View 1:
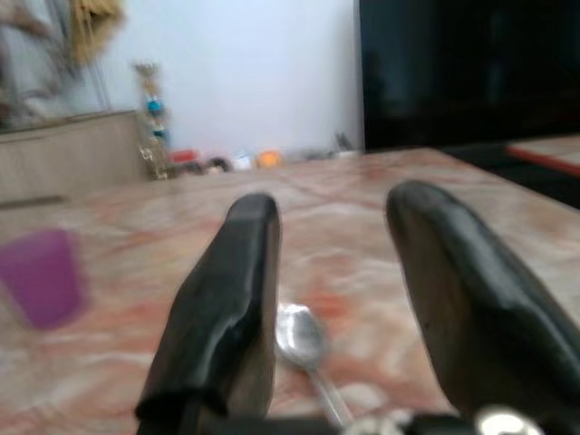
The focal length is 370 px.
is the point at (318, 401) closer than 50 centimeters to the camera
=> yes
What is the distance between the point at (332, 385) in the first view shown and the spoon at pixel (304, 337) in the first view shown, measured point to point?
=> I get 4.8 centimeters.
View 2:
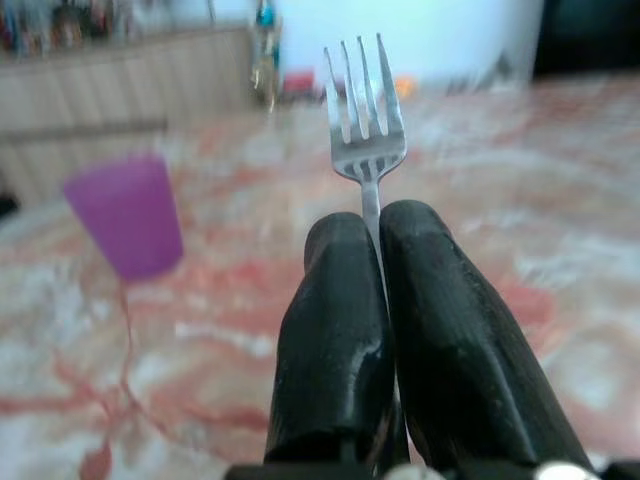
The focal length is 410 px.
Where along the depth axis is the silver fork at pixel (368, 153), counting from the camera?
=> It's roughly 12.4 centimeters from the lens.
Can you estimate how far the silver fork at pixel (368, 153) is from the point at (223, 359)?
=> I get 16.2 centimeters.
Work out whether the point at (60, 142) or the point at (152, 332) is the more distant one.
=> the point at (60, 142)
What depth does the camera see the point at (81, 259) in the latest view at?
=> Close to 35.8 centimeters.
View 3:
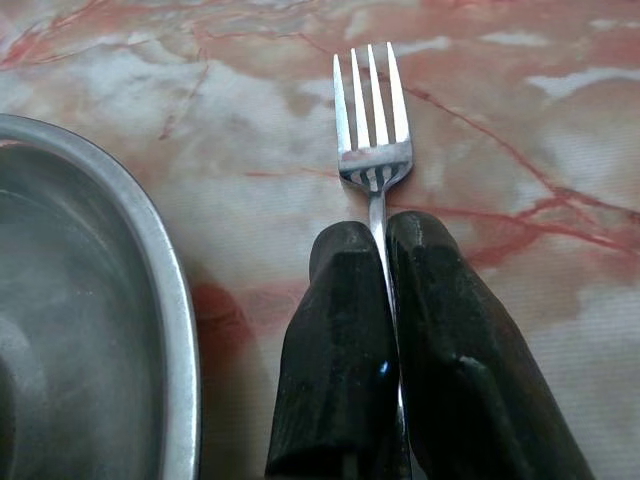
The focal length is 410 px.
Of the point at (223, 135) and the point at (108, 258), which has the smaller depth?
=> The closer one is the point at (108, 258).
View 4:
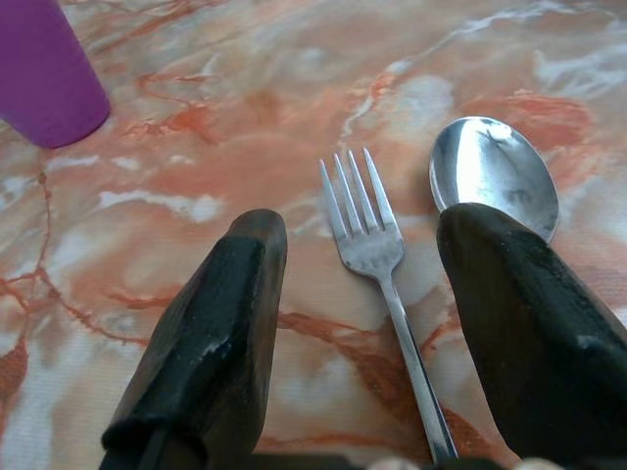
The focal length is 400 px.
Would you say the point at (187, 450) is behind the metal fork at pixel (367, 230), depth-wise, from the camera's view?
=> no
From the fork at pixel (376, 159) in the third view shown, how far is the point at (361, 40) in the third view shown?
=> approx 6.9 centimeters
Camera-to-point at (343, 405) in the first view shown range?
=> I'd say 23.4 centimeters.
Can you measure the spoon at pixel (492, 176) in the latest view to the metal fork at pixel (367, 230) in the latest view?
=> Around 4.8 centimeters, point to point.
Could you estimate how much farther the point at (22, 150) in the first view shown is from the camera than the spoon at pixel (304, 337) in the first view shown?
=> Estimated 61.1 centimeters.
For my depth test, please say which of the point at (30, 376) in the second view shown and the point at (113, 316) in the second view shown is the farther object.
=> The point at (113, 316) in the second view shown is farther.
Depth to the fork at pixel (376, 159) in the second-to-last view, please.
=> Estimated at 13.1 centimeters.
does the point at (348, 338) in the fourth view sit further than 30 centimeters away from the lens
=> no
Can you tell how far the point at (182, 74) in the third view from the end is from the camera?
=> Close to 96.6 centimeters.
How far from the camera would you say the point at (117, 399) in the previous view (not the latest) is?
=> Approximately 9.6 centimeters.
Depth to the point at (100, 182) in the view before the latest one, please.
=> 9.4 centimeters from the camera.
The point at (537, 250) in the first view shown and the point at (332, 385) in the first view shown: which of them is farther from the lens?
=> The point at (537, 250) in the first view shown, by depth.
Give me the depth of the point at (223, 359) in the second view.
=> Depth: 23.3 centimeters.
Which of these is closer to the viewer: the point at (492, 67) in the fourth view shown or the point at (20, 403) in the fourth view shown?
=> The nearer one is the point at (20, 403) in the fourth view shown.
